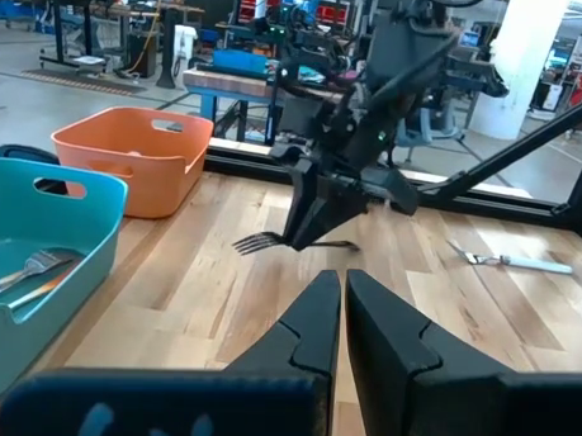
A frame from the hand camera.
Still short of the fork seen at (x=264, y=240) after the jaws advance 800 mm straight ahead? Answer yes or no.
no
